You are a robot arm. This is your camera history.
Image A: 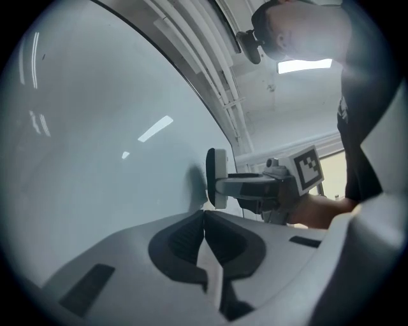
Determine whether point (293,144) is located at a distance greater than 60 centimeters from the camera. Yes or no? yes
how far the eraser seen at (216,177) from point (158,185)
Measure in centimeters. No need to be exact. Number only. 10
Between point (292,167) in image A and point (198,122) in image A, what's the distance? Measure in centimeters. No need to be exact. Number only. 25
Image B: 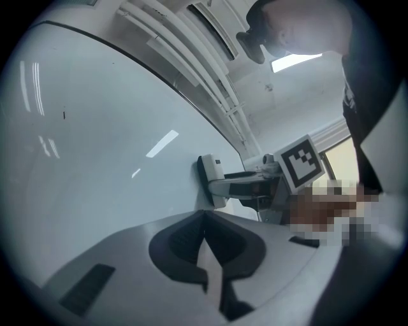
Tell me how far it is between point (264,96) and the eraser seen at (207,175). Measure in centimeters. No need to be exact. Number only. 269
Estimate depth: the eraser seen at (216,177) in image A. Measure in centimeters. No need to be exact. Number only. 17
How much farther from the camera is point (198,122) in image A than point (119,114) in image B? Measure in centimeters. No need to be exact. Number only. 17
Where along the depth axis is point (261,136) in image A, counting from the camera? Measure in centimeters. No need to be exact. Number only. 217
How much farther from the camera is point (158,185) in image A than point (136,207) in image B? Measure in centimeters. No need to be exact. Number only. 2
